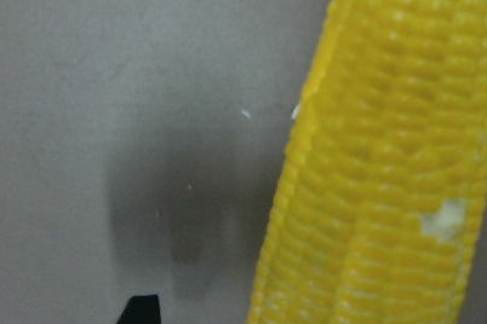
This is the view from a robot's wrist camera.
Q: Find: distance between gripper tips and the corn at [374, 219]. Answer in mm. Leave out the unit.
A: 51
